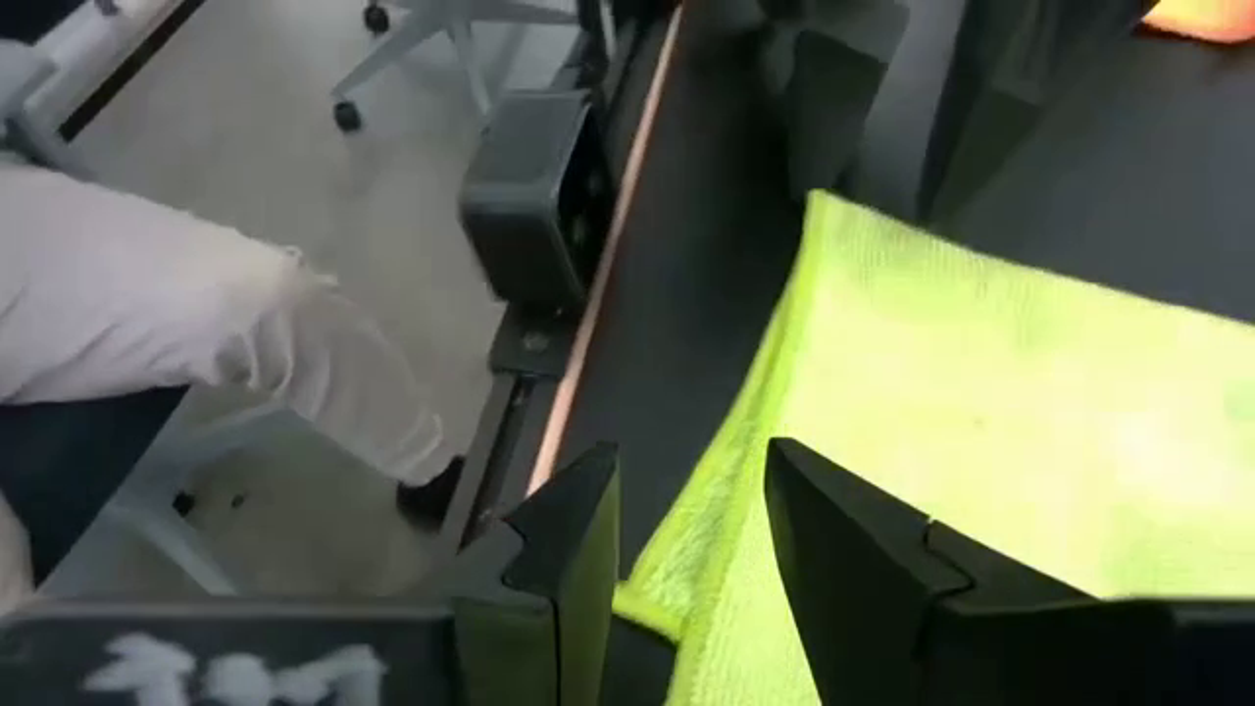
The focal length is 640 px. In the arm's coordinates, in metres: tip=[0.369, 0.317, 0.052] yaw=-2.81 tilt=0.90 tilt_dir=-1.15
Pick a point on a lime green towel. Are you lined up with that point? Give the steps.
Lime green towel: at (1030, 399)
Going straight down, the gripper lands at: (696, 544)
Offset right in the picture ≈ 0.091 m
Offset up in the picture ≈ 0.036 m
Picture right, in the arm's axes = (cos(yaw), sin(yaw)) = (cos(-2.81), sin(-2.81)) = (-0.946, -0.326)
Picture up, in the arm's axes = (-sin(yaw), cos(yaw)) = (0.326, -0.946)
Move = offset right * picture right + offset up * picture up = 0.091 * (-0.946, -0.326) + 0.036 * (0.326, -0.946) = (-0.074, -0.064) m
New position = tip + move = (0.369, 0.317) + (-0.074, -0.064) = (0.295, 0.253) m
Length of the move = sqrt((-0.074)^2 + (-0.064)^2) = 0.098 m
Lined up (within 0.02 m)? 0.098 >= 0.02, so no
